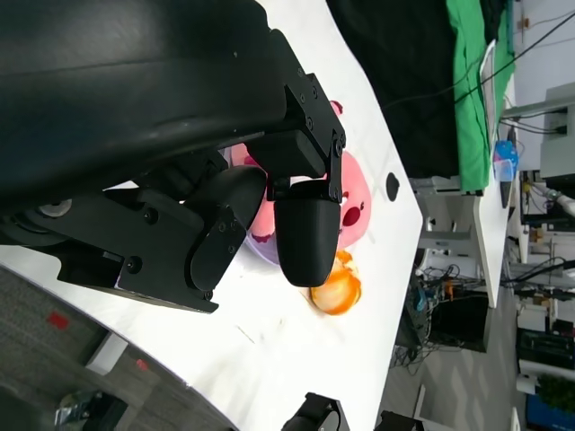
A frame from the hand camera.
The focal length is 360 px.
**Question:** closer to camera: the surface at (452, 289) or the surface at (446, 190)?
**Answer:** surface at (446, 190)

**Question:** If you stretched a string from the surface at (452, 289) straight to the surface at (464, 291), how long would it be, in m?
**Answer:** 0.09

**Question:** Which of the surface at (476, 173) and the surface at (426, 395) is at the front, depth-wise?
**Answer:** surface at (476, 173)

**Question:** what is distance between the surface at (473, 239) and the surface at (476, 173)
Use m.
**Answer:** 0.39

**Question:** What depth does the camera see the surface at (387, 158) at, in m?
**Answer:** 0.72

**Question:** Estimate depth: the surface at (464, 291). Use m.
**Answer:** 2.70

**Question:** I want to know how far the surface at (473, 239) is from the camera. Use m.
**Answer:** 1.31

